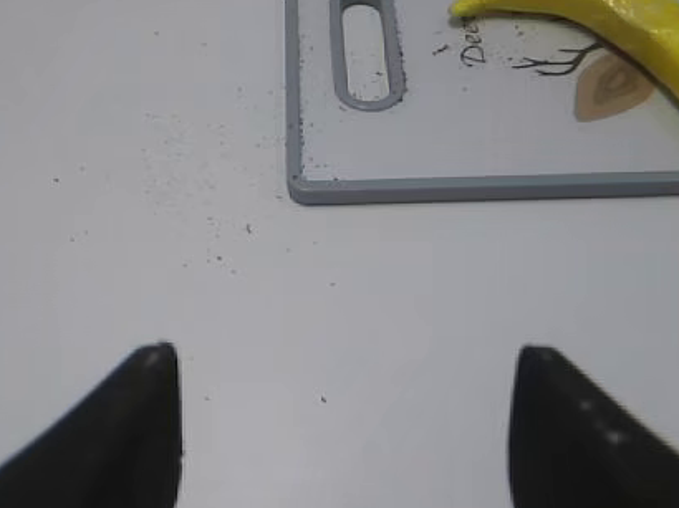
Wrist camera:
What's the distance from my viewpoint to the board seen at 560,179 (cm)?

41.3 centimetres

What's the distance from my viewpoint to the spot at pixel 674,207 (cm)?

40.6 centimetres

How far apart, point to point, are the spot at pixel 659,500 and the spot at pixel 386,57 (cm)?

41.0 centimetres

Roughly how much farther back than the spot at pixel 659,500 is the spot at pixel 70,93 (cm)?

37.9 centimetres

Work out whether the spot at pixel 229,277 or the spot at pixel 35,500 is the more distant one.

the spot at pixel 229,277

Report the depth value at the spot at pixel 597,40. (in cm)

46.9 centimetres

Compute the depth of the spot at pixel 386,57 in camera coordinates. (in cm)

46.6 centimetres

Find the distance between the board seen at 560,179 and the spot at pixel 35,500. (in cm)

36.7 centimetres

